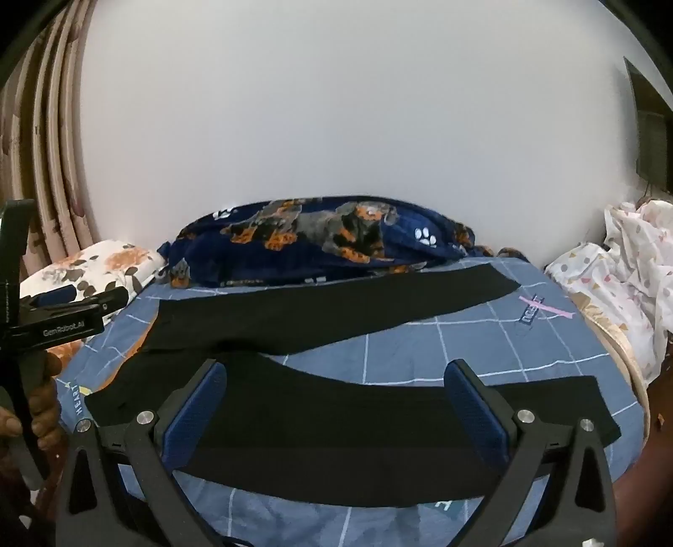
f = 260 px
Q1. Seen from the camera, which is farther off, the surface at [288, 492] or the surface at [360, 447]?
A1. The surface at [360, 447]

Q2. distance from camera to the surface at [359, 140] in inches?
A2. Approx. 24.0 inches

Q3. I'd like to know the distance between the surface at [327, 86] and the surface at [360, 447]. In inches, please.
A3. Approx. 30.4 inches

